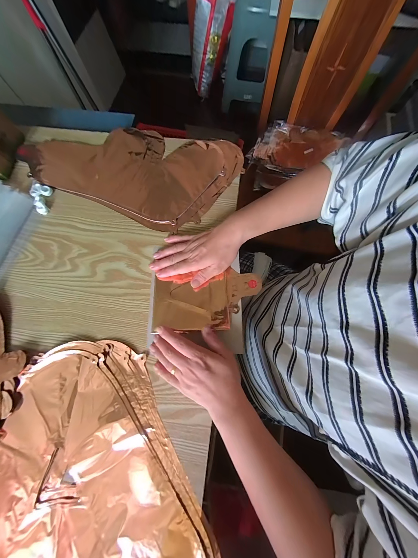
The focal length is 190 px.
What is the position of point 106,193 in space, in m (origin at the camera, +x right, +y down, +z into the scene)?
(-0.221, -0.185, 0.400)

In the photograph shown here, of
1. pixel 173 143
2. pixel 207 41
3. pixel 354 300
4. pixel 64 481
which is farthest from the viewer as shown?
pixel 207 41

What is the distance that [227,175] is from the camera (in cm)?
40.0

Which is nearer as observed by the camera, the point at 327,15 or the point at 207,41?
the point at 327,15

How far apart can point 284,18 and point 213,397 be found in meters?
1.120

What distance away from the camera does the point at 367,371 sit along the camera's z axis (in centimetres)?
17.5

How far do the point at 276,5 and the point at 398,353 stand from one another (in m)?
1.959

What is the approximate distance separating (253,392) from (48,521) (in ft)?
1.283

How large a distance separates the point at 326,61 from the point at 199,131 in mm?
464

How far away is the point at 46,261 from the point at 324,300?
49.1cm

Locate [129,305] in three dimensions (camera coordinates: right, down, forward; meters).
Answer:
(-0.146, 0.049, 0.340)

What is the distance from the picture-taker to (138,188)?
0.397 metres

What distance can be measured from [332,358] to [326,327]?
36mm

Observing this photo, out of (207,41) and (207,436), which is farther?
(207,41)

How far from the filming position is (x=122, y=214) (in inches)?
15.30

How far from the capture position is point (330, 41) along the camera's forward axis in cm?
56.6

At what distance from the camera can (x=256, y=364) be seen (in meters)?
0.388

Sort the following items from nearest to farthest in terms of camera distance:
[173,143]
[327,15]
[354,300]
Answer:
1. [354,300]
2. [173,143]
3. [327,15]

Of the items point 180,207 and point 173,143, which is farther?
point 173,143

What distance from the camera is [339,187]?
26.4cm

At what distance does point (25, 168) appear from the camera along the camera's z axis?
1.394 feet

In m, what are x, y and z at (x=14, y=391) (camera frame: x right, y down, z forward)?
(-0.316, 0.183, 0.302)

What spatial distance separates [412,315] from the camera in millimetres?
159
